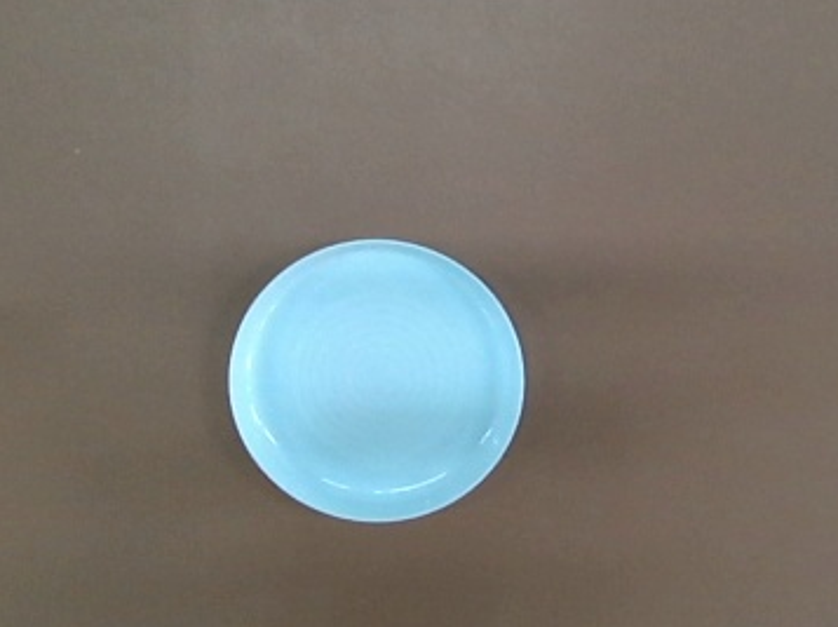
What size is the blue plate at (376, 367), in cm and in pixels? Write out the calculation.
Real size ≈ 18.3 cm
Edges: (228, 381), (522, 381)
Size in the image = 522 − 228 = 294 px
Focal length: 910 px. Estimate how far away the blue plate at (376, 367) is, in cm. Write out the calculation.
Distance from the camera = focal length × real size / size in the image = 910 × 18.3 / 294 = 56.6 cm
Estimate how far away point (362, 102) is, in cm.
54.9
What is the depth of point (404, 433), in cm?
59.5
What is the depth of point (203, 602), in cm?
61.1
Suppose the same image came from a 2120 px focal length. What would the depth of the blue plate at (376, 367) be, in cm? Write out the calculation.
Distance from the camera = focal length × real size / size in the image = 2120 × 18.3 / 294 = 132.0 cm
